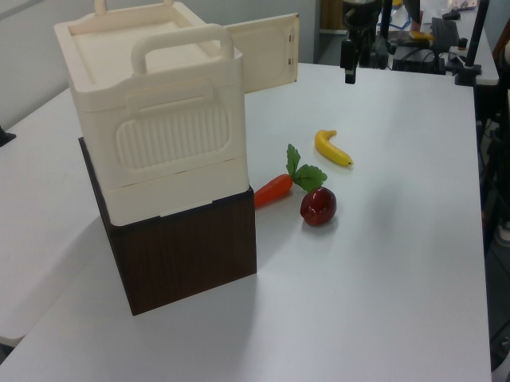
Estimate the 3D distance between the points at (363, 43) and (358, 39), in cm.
2.0
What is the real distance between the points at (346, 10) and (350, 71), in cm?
12.3
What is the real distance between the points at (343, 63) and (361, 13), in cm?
10.3
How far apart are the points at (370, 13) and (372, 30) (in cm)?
11.1
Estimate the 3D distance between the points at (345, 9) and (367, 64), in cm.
16.9
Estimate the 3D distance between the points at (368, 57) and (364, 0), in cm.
17.8
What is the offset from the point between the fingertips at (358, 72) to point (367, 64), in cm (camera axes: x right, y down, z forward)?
2.7, -2.5, 2.2
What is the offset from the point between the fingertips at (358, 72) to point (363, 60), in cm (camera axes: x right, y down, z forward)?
1.7, -3.4, 2.1
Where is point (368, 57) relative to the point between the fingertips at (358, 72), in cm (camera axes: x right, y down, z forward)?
2.6, -3.7, 1.1
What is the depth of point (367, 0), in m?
0.947
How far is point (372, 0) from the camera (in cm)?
94.9
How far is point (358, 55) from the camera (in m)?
1.020
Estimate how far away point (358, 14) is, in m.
0.972
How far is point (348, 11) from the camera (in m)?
0.979
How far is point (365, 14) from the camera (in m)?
0.971
